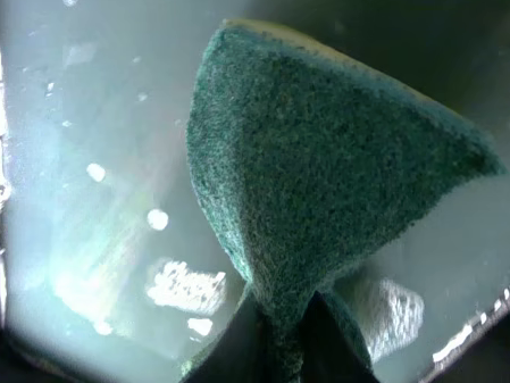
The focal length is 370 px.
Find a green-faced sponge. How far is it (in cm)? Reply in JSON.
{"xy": [315, 167], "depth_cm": 7.3}
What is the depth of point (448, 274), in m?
0.109
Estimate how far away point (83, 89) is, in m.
0.108
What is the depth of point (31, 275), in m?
0.158
